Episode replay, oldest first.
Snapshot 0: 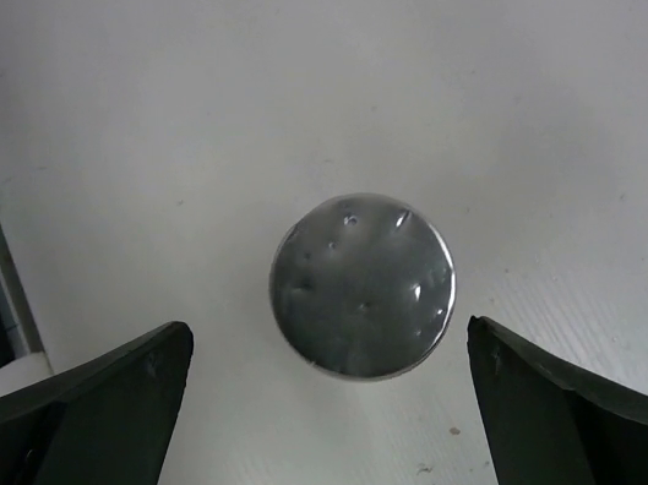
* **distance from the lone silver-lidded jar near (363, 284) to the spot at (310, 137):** 7.5 in
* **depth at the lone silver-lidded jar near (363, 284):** 5.6 in
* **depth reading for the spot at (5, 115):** 13.6 in
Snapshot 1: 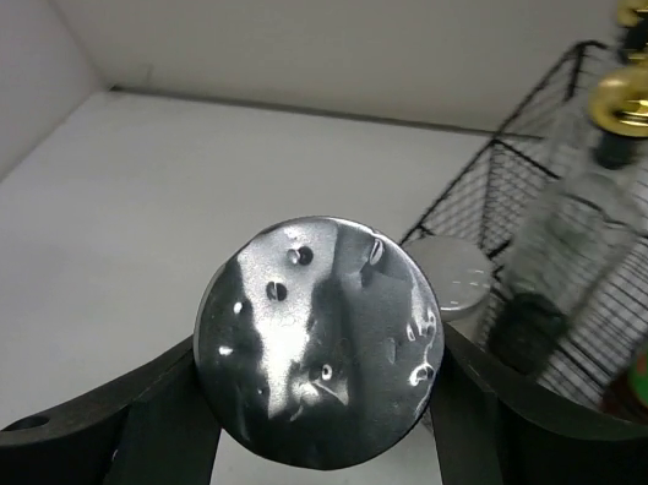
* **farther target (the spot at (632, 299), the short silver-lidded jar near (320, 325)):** the spot at (632, 299)
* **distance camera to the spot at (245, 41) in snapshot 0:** 13.2 in
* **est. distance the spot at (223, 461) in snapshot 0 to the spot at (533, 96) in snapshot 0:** 11.5 in
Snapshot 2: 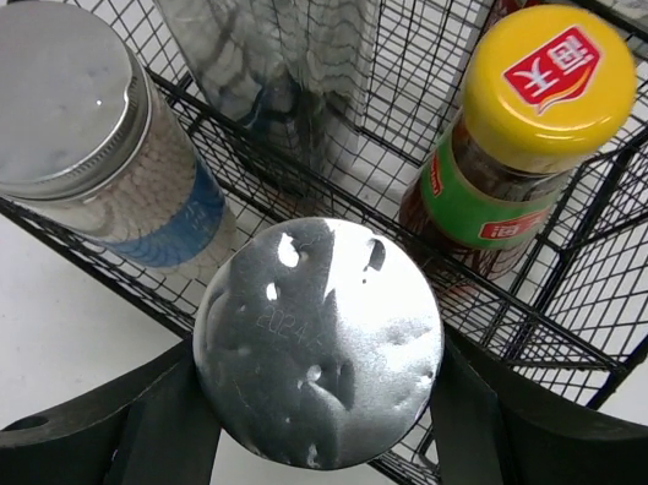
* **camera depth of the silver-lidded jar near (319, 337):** 4.2 in
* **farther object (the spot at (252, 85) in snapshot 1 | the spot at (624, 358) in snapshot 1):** the spot at (252, 85) in snapshot 1
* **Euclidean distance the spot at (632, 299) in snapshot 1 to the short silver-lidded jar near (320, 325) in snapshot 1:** 17.6 in
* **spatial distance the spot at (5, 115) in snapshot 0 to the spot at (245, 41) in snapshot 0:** 6.9 in
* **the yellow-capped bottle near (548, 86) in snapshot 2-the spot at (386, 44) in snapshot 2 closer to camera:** the yellow-capped bottle near (548, 86) in snapshot 2
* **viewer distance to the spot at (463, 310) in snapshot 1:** 10.7 in
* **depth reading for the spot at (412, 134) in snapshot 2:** 12.9 in
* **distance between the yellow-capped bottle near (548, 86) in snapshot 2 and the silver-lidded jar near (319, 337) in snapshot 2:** 2.7 in
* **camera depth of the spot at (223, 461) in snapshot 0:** 10.9 in
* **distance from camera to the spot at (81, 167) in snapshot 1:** 28.9 in
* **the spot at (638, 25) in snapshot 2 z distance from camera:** 5.1 in
